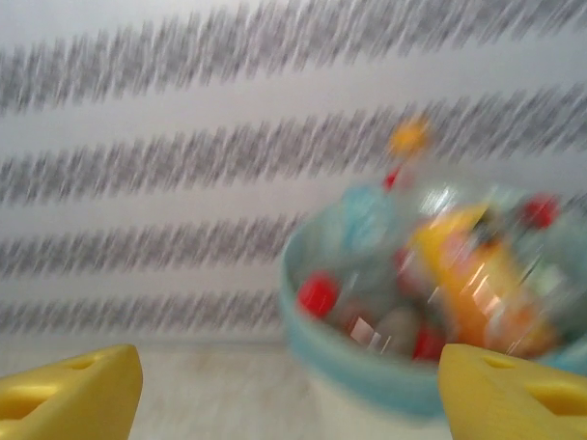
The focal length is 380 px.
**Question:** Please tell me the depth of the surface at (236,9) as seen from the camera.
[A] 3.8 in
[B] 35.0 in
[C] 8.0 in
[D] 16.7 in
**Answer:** D

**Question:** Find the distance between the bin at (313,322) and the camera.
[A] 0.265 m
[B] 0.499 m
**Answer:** A

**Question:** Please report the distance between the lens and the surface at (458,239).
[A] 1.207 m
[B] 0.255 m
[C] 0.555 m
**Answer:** B

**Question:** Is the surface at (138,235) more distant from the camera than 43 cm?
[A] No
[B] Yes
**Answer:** B

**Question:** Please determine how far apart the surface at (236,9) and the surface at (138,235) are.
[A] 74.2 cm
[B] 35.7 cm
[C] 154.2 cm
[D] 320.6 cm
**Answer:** B

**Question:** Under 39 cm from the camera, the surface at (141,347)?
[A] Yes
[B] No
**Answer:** B

